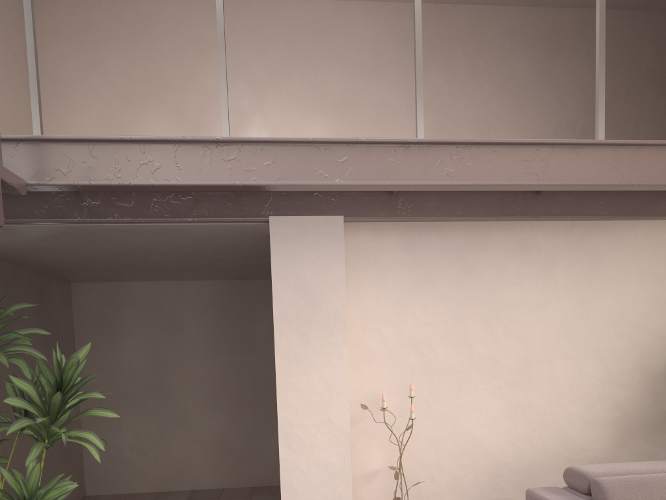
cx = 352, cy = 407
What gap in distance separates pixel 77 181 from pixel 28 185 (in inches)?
7.8

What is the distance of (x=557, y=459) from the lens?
3.63 metres

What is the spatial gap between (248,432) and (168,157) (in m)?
3.51

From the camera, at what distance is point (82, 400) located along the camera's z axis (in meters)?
2.97

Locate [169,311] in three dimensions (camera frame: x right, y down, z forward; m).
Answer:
(-1.75, -0.92, 5.62)

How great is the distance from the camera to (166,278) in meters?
5.40

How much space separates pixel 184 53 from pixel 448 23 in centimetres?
227

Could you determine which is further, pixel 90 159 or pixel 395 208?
pixel 395 208

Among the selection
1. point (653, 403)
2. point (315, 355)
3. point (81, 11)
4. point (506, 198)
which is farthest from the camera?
point (81, 11)

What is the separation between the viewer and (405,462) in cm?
353

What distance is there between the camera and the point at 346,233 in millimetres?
3372

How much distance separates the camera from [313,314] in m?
3.21

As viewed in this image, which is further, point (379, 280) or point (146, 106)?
point (146, 106)

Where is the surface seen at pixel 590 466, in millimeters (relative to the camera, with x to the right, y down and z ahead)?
(1149, 285, 2856)

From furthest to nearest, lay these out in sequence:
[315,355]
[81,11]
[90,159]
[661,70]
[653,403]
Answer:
[661,70]
[81,11]
[653,403]
[315,355]
[90,159]

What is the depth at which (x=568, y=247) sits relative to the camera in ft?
11.6

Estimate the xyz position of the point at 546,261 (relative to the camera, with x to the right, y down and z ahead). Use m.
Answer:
(1.15, -0.87, 3.51)

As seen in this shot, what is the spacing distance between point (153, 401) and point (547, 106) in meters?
4.51

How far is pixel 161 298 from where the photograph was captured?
18.4ft

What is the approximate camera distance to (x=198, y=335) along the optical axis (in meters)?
5.67

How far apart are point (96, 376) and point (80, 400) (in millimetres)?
2800

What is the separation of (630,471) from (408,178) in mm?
1698

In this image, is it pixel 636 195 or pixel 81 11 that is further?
pixel 81 11
